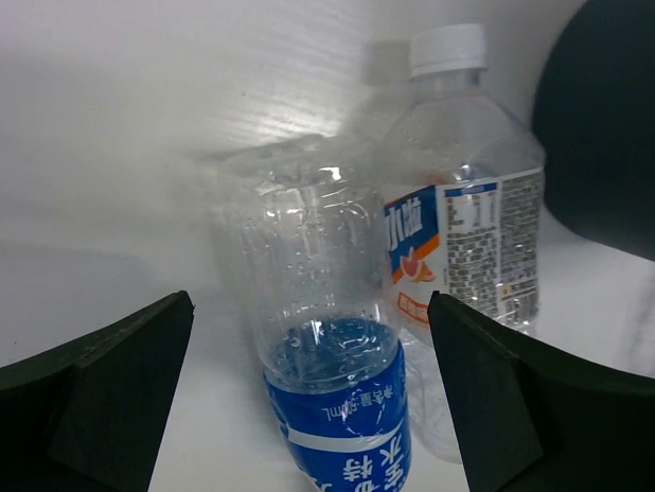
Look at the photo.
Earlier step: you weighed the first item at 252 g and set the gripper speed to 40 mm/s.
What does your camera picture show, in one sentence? It shows two clear plastic bottles on a whitish surface, seen between two dark gripper fingers, with a dark rounded object at the upper right.
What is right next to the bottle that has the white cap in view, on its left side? A clear bottle with a blue label
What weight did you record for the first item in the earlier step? I recorded a weight of 252 g for the first item.
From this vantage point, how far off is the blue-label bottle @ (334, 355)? 17.7 cm.
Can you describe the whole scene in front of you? Two clear plastic bottles lie side by side on a pale surface, one with a blue label and the other with a white cap and a label in blue, orange and white. Dark gripper fingers come in from the lower left and lower right. Part of a dark rounded object is visible at the upper right.
